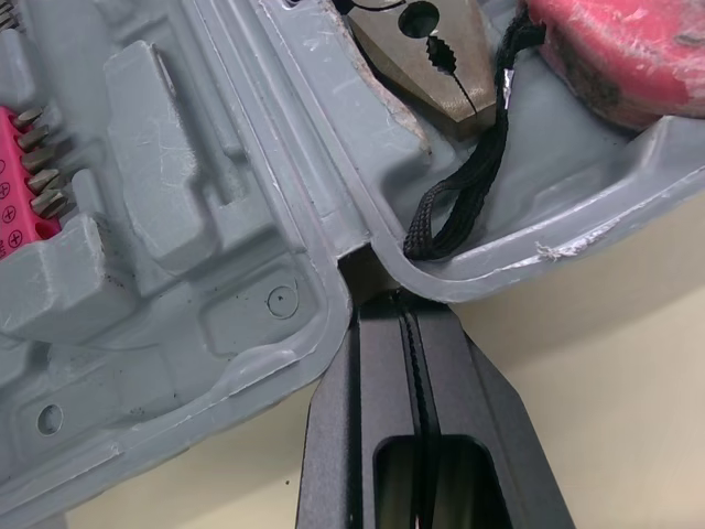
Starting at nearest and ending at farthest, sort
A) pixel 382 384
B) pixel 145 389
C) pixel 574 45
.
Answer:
pixel 382 384, pixel 574 45, pixel 145 389

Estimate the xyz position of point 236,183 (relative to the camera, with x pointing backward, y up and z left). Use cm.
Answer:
(-10.6, 2.0, 3.0)

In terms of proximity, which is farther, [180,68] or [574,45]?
[180,68]

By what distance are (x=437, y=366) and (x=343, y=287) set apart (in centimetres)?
2.6

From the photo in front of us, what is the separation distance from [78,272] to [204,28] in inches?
2.74

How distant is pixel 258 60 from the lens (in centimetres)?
10.5

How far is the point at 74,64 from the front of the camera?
0.133 metres

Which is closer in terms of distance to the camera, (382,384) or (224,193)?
(382,384)

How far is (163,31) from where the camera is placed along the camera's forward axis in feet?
0.399

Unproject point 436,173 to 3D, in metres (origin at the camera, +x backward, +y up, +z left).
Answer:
(-0.096, 0.020, -0.017)

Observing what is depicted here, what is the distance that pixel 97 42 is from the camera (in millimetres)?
132

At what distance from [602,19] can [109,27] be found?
0.135 meters

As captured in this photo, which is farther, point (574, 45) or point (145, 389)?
point (145, 389)

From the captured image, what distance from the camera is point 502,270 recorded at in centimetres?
8.1

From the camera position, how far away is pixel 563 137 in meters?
0.097

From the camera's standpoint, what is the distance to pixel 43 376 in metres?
0.114

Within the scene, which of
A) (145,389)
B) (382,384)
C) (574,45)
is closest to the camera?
(382,384)

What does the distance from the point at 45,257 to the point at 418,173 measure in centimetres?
9.6

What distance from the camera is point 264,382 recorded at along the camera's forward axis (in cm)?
8.6

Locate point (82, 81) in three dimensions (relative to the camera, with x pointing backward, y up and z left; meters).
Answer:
(-0.130, 0.056, 0.084)

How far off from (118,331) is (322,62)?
0.275ft

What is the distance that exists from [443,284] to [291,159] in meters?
0.044

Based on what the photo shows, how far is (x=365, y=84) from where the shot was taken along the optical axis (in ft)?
0.322
